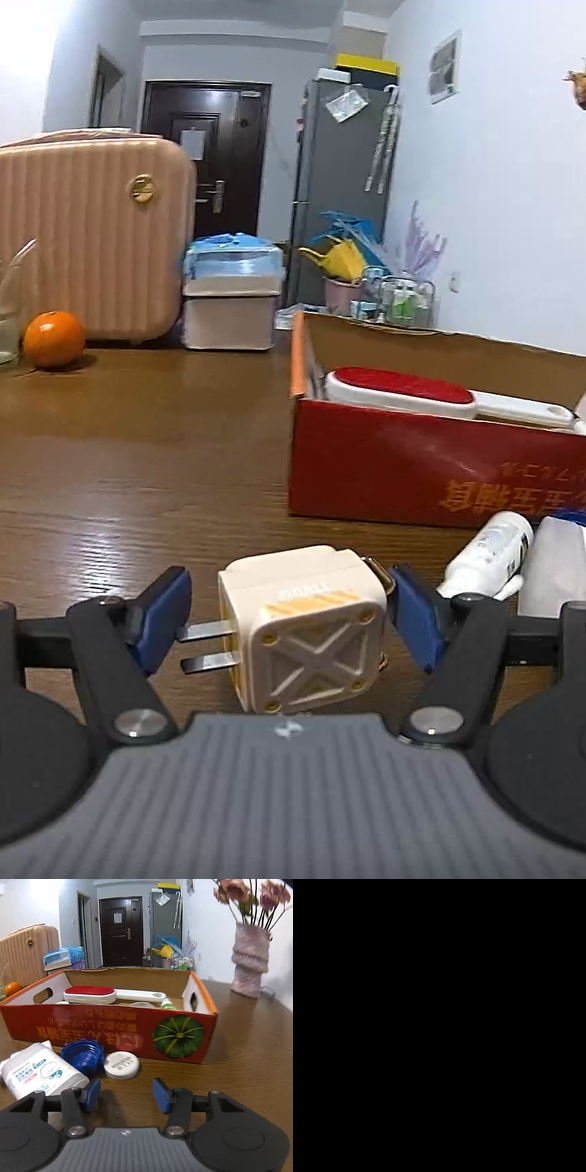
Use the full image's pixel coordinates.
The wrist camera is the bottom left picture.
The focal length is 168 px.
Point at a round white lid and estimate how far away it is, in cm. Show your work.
Position in the image: (121, 1065)
Endpoints: (103, 1065), (139, 1065)
Apparent size = 139 - 103 = 36 px
True size ≈ 4.1 cm
Depth = focal length * true size / apparent size = 168 * 4.1 / 36 = 19.1 cm
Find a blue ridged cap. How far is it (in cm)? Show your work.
Position in the image: (83, 1057)
Endpoints: (69, 1042), (103, 1068)
Apparent size = sqrt((103 - 69)^2 + (1068 - 1042)^2) = 43 px
True size ≈ 4.9 cm
Depth = focal length * true size / apparent size = 168 * 4.9 / 43 = 19.1 cm
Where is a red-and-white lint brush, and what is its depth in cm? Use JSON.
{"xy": [90, 994], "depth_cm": 33.8}
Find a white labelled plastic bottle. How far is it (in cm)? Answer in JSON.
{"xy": [42, 1073], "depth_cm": 13.4}
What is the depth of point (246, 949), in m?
0.35
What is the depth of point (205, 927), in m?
1.25
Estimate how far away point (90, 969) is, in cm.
38.2
